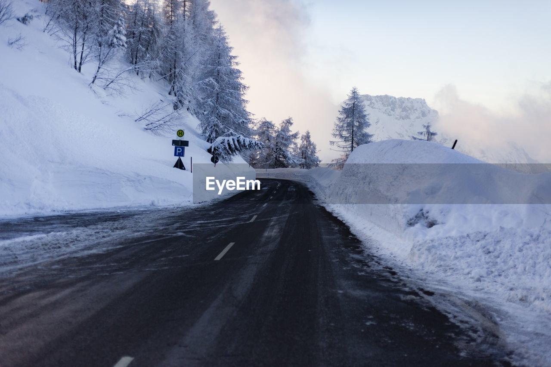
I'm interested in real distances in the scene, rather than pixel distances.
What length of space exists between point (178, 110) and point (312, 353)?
25.9 m

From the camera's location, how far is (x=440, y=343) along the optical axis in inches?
127

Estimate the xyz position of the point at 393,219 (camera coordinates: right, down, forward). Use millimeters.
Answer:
(3448, 1046, 8773)

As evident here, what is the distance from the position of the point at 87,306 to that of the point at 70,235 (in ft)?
15.7

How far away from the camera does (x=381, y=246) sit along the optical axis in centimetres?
757

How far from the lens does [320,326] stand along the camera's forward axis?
352 centimetres

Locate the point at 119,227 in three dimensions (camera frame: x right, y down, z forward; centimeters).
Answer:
(-484, 136, 927)

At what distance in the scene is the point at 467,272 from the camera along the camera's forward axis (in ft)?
17.5

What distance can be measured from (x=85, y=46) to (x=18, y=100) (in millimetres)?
18406

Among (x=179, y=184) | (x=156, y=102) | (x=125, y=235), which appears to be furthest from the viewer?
(x=156, y=102)

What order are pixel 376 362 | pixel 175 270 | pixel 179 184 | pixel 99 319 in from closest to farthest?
1. pixel 376 362
2. pixel 99 319
3. pixel 175 270
4. pixel 179 184

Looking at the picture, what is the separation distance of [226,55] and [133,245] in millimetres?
29416

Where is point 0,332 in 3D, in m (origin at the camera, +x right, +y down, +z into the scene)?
(-2.93, 1.59, 3.20)

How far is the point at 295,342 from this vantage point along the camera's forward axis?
3.16 metres

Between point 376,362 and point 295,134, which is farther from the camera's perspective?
point 295,134

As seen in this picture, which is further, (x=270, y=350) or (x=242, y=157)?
(x=242, y=157)

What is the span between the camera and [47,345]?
3008 mm

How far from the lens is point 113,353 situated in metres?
2.89

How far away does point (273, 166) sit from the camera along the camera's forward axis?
67750 millimetres

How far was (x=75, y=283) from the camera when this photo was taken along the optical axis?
184 inches

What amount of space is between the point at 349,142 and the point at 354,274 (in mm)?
43462

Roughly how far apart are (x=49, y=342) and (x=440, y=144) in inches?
465

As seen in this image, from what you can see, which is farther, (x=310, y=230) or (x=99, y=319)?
(x=310, y=230)
